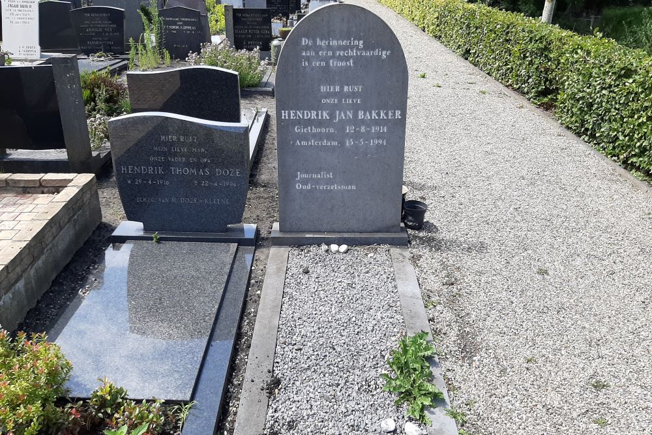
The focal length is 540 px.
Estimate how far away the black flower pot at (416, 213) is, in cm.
540.2
